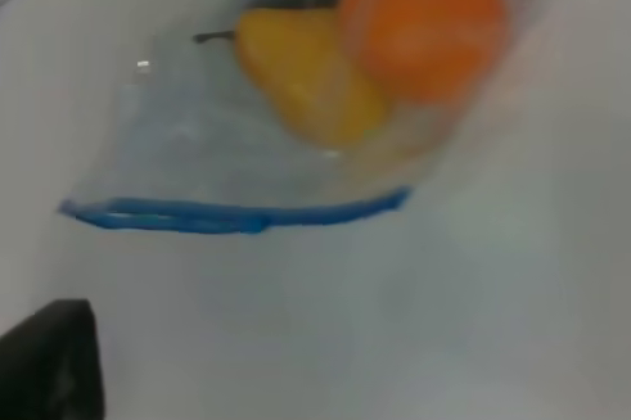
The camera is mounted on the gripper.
### Teleop check — nudging the hand 10 centimeters forward, would it still be short of the bag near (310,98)?
yes

### am i left of the bag
no

### find the forward offset of the orange fruit from the fingertips along the gripper's axis
Reply in plain English.
Along where the gripper points, the separation between its tips and the orange fruit is 22.5 centimeters.

### Sideways move to line up with the orange fruit, please. Reply in plain English.
Measured sideways from the fingers, the position of the orange fruit is 2.2 centimeters right.

